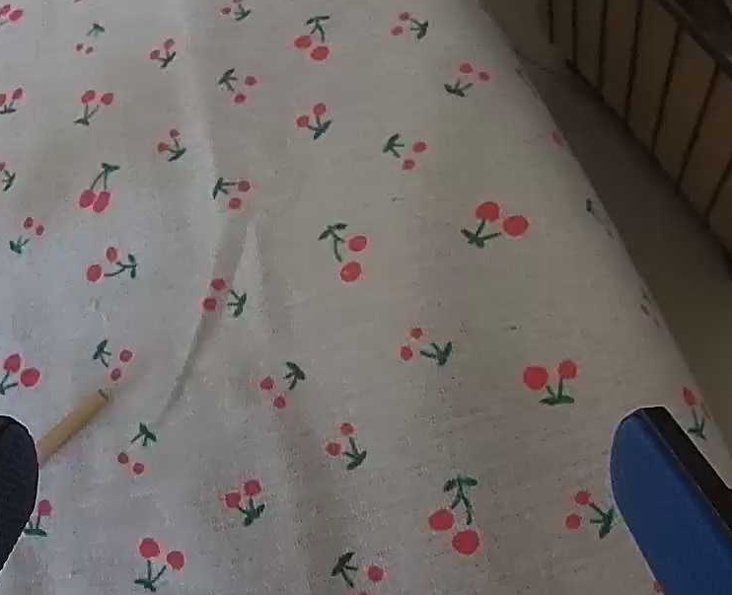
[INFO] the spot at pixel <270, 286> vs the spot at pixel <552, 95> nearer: spot at pixel <270, 286>
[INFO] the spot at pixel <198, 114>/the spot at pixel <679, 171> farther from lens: spot at pixel <679, 171>
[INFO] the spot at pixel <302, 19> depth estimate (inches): 9.2
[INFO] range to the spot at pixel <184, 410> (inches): 7.8
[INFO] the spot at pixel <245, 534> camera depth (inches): 7.2
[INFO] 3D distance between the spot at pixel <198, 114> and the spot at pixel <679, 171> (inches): 13.5
